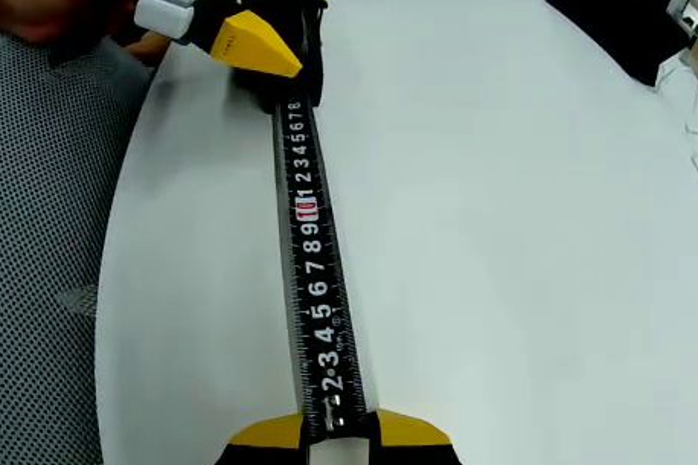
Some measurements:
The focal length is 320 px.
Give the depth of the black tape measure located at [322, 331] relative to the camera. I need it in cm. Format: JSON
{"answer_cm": 12.1}
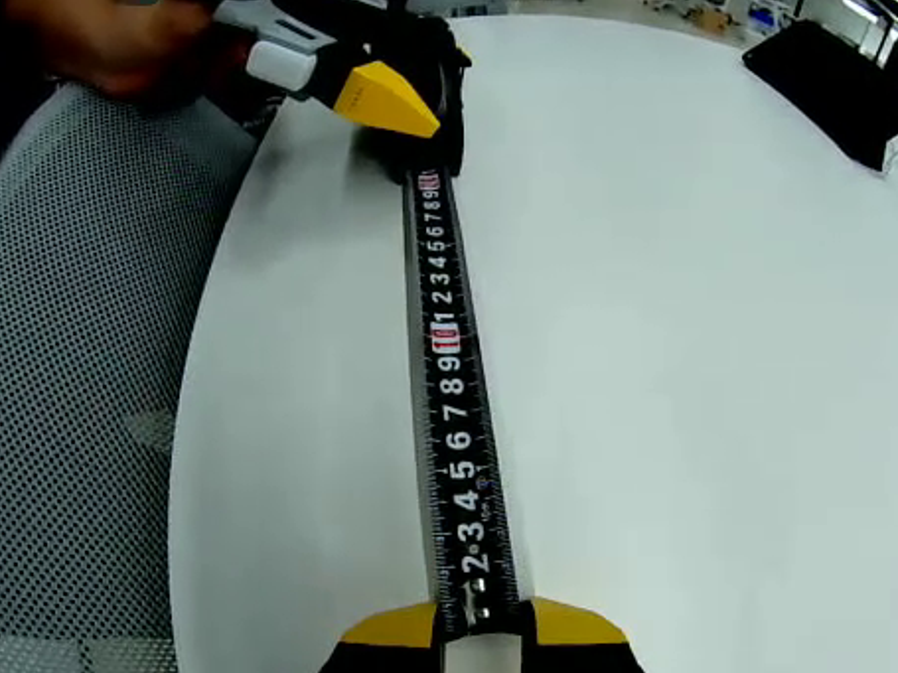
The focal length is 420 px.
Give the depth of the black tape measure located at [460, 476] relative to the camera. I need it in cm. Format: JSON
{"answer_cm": 12.4}
